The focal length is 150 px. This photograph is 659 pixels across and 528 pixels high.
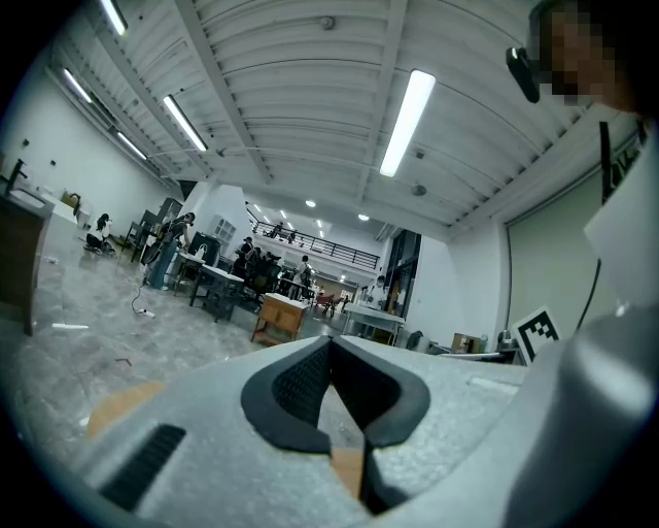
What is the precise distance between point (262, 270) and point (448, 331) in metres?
3.65

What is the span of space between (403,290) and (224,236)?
5.88 metres

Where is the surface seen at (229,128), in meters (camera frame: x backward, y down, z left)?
(-1.792, -2.110, 1.626)

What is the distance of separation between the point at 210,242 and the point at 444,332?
4927mm

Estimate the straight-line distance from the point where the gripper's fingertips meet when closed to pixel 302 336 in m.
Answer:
2.65

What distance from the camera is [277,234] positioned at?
5.26 metres

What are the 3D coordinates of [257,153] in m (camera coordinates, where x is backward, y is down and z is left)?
(-2.257, -1.844, 1.251)

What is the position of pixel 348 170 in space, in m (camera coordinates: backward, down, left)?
(-2.219, -1.374, -0.295)

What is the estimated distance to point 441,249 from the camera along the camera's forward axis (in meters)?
2.87

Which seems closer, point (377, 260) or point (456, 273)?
point (456, 273)

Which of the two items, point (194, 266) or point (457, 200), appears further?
point (194, 266)

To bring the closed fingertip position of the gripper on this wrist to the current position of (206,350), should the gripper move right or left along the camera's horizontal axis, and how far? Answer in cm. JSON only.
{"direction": "left", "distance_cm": 135.4}

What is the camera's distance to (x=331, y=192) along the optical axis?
2.80 m

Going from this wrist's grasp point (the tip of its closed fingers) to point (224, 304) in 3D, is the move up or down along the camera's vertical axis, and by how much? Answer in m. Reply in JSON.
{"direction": "down", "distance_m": 0.733}

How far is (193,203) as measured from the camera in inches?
114.53

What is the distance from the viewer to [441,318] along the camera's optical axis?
2.28 meters

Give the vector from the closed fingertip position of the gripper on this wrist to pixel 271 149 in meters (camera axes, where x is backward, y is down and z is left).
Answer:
(-1.789, -1.648, 0.855)

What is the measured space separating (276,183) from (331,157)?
153.1 cm

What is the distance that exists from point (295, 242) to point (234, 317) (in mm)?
3330

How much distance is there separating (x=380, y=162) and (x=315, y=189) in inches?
53.30

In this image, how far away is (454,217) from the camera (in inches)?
88.80

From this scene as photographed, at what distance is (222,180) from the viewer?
9.802ft

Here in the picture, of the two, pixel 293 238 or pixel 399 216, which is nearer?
pixel 399 216

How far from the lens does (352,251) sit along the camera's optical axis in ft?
16.88

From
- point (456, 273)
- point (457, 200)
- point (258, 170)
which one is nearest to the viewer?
point (457, 200)

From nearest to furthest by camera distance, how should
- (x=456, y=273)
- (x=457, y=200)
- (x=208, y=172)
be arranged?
(x=457, y=200)
(x=456, y=273)
(x=208, y=172)

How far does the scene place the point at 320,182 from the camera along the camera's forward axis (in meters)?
2.70
